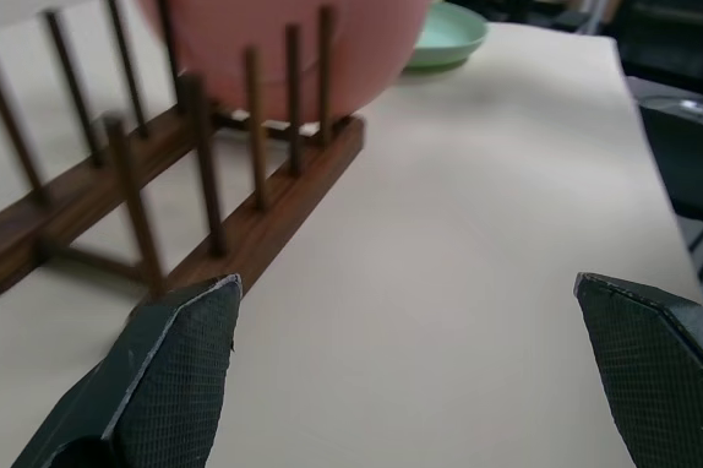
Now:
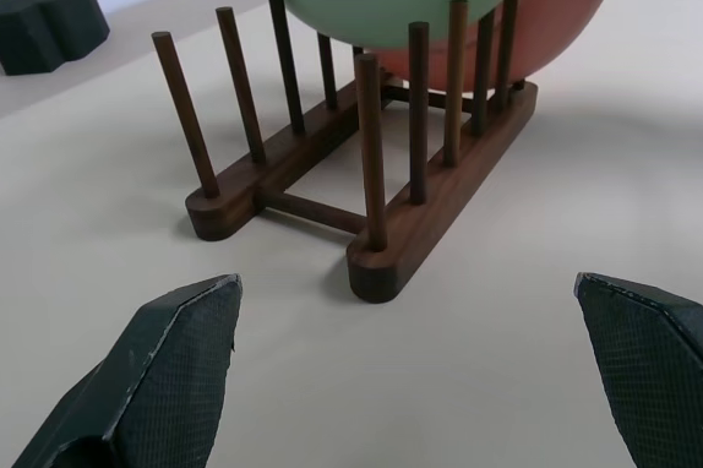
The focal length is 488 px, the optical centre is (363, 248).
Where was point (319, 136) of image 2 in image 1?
[122, 173]
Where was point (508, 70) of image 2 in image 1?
[328, 107]
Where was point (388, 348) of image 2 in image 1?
hidden
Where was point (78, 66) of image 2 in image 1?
out of view
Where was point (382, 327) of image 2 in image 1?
hidden
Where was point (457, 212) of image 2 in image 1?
[268, 260]
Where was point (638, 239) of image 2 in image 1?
[442, 285]
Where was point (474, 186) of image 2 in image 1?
[289, 230]
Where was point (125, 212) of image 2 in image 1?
out of view
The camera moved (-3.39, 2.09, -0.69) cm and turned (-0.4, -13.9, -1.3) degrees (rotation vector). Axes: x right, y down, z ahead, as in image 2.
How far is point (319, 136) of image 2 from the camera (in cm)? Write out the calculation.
Same point in image 1: (122, 173)
Lens distortion: small
Without the rotation = (122, 173) rotated by (0.4, 13.9, 1.3) degrees = (257, 172)
Shift in x = 257 - 319 = -62 px
Pixels from centre = 257 - 363 = -106 px
Depth = (focal length × move right - pixels from centre × move ahead) / shift = (488 × (-3.39) - (-106) × (-0.69)) / (-62) = (-1654.32 - 73.14) / (-62) = -1727.46 / (-62) = 27.9 cm
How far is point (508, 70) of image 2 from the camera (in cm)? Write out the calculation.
Same point in image 1: (328, 107)
Lens distortion: small
Without the rotation = (328, 107) rotated by (0.4, 13.9, 1.3) degrees = (451, 102)
Shift in x = 451 - 508 = -57 px
Pixels from centre = 451 - 363 = 88 px
Depth = (focal length × move right - pixels from centre × move ahead) / shift = (488 × (-3.39) - 88 × (-0.69)) / (-57) = (-1654.32 - (-60.72)) / (-57) = -1593.6 / (-57) = 28.0 cm
